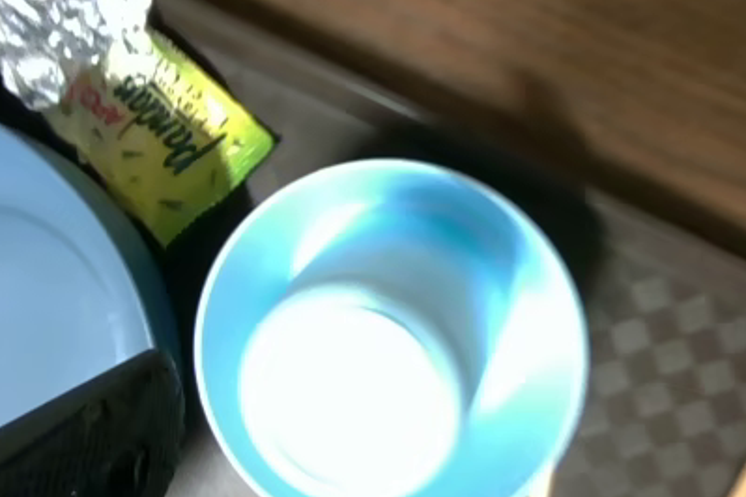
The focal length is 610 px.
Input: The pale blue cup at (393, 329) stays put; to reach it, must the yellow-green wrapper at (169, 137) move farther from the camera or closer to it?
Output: closer
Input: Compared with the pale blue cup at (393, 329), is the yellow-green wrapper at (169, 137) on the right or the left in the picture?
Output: left
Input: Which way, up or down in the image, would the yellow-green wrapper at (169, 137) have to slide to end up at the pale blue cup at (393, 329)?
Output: down
